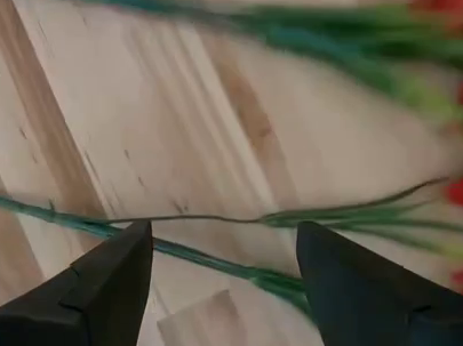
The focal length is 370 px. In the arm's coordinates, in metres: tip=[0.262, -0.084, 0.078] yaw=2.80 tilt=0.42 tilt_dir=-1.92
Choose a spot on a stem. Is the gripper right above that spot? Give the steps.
Stem: at (209, 259)
Where the gripper would land: (215, 223)
Offset right in the image ~ -0.003 m
Offset up in the image ~ -0.019 m
Image right, in the arm's axes = (cos(yaw), sin(yaw)) = (cos(2.80), sin(2.80)) = (-0.942, 0.335)
Image up, in the arm's axes = (-sin(yaw), cos(yaw)) = (-0.335, -0.942)
Move = offset right * image right + offset up * image up = -0.003 * (-0.942, 0.335) + (-0.019) * (-0.335, -0.942) = (0.009, 0.017) m
Goal = tip + move = (0.262, -0.084) + (0.009, 0.017) = (0.271, -0.067) m
Distance to move = sqrt(0.009**2 + 0.017**2) = 0.019 m
Lined up (within 0.02 m)? 0.019 < 0.02, so yes
